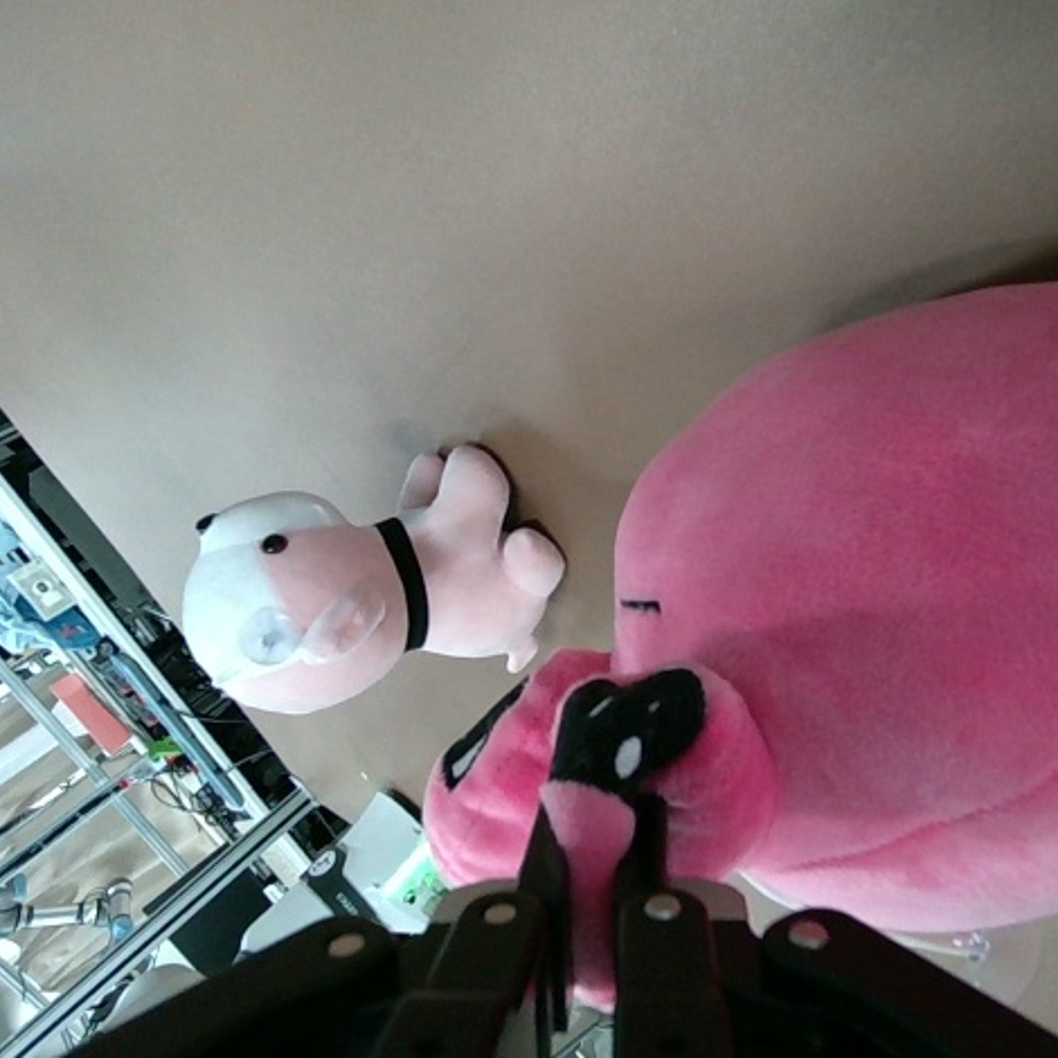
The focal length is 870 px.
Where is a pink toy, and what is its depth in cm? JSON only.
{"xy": [998, 590], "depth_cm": 16.3}
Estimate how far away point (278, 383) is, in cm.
61.8
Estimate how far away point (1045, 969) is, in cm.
42.8
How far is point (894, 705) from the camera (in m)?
0.166
